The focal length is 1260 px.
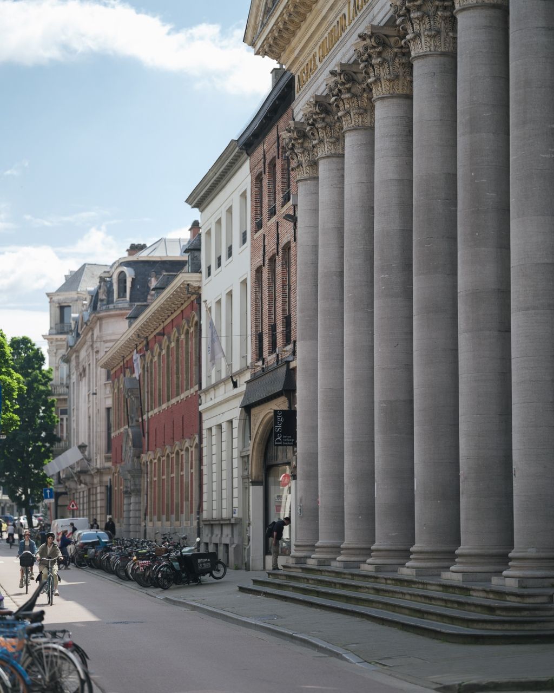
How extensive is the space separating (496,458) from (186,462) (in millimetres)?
36018

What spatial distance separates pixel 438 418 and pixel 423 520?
1.81 meters

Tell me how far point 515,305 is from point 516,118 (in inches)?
114

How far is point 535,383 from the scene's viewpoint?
18422 millimetres

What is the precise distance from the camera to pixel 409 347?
81.4ft

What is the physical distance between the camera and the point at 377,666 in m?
15.8

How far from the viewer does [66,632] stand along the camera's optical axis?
11391mm

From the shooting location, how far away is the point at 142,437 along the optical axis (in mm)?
67312

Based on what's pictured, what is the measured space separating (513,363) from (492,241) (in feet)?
8.30

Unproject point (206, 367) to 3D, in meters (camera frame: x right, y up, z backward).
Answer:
(-2.84, -0.84, -51.09)

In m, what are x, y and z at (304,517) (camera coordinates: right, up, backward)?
(0.66, -4.14, -30.55)

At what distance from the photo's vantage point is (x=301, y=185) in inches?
1264

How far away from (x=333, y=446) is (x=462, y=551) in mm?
8872

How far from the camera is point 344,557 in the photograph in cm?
2673

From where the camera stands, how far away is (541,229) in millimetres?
18672

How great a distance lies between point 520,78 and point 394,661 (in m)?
8.96

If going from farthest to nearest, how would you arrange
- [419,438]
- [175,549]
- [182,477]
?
[182,477]
[175,549]
[419,438]

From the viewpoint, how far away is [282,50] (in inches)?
1328

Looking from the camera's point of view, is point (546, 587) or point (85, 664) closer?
point (85, 664)

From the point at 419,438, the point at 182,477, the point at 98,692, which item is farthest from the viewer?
the point at 182,477

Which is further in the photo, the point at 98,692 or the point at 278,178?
the point at 278,178

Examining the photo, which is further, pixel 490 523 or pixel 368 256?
pixel 368 256

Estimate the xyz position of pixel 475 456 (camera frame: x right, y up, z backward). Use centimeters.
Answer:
(319, -176, -2019)
